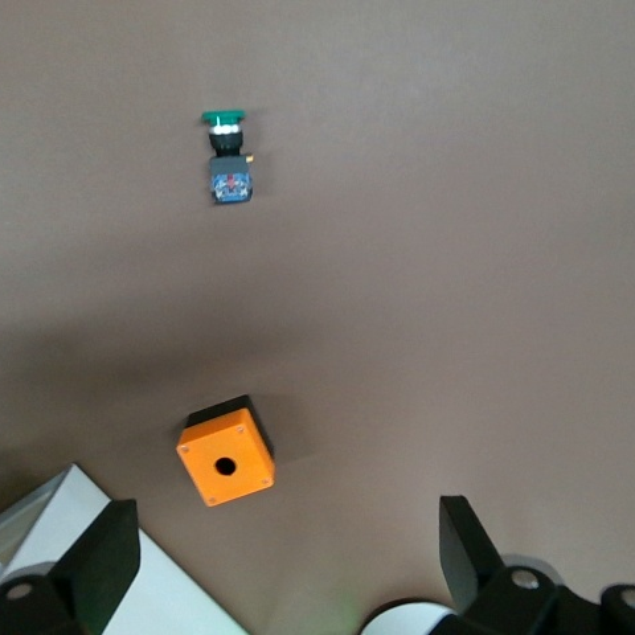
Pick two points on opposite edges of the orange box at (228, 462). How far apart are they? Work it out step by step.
Real size ≈ 9.9 cm
Endpoints: (210, 406), (240, 497)
Size in pixels = √((240 - 210)² + (497 - 406)²) = 96 px
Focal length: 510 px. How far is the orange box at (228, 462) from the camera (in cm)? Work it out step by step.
Distance from the camera = focal length · real size / size in pixels = 510 · 9.9 / 96 = 52.6 cm
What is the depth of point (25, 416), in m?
0.545
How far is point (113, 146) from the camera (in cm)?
46.3
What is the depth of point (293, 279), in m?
0.514
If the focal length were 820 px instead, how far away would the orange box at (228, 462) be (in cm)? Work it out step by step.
Distance from the camera = focal length · real size / size in pixels = 820 · 9.9 / 96 = 84.6 cm
